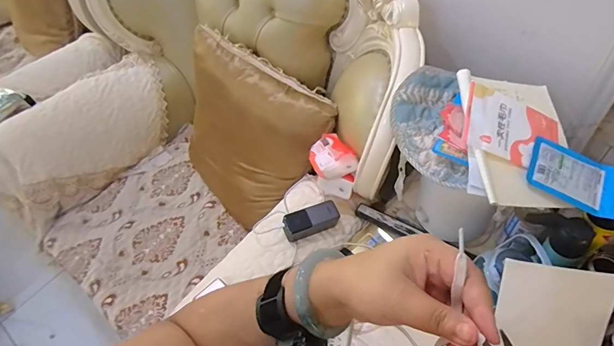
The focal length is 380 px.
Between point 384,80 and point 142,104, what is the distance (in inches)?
38.62

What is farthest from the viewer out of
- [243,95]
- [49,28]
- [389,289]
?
[49,28]

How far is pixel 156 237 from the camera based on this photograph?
1.237 metres

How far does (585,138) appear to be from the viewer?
2.636ft

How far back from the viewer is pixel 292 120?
1018 mm

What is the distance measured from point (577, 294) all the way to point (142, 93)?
56.06 inches

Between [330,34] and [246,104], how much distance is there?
0.295m

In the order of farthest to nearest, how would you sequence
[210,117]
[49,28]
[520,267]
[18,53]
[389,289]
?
[18,53] > [49,28] > [210,117] > [520,267] > [389,289]

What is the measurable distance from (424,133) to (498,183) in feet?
0.537

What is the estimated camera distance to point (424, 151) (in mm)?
680

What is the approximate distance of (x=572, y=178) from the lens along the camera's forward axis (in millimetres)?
615

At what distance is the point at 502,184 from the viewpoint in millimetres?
608

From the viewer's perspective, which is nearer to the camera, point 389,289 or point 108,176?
point 389,289

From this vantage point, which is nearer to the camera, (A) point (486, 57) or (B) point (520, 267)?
(B) point (520, 267)

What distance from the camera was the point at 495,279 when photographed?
0.682 m

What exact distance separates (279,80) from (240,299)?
0.754 m

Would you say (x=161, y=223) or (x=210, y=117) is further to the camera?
(x=161, y=223)

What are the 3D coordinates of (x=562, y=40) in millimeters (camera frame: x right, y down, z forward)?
(541, -279, 753)

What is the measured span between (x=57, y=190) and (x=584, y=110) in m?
1.544

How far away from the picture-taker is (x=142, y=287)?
1164mm

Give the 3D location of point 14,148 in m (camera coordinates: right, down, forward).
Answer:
(-0.908, -0.073, 1.280)

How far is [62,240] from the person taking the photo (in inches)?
51.68

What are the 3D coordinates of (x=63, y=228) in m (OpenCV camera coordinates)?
(-0.820, 0.192, 1.365)
